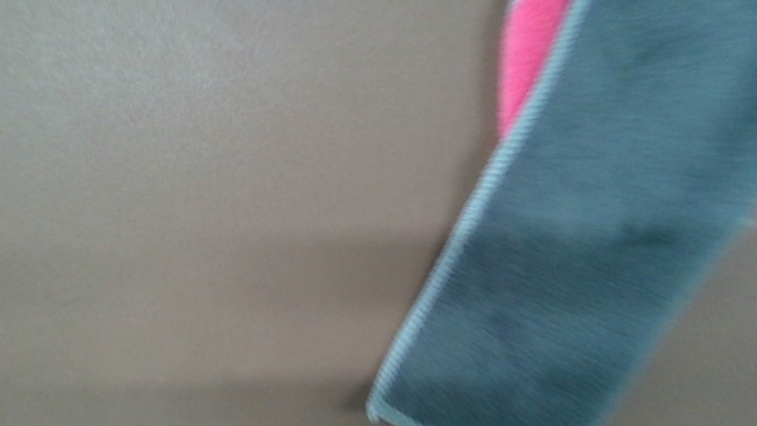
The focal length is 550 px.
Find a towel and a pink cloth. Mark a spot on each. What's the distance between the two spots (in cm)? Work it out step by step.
Towel: pixel (626, 171), depth ≈ 21.6 cm
Pink cloth: pixel (535, 16), depth ≈ 21.0 cm
Offset in the image plane ≈ 7.1 cm
Depth offset = 21.6 − 21.0 = 0.6 cm
Distance = √(offset in the image plane² + depth offset²) = √(7.1² + 0.6²) = 7.1 cm
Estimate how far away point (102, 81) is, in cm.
22.4
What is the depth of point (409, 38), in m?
0.217
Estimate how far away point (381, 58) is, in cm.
21.9
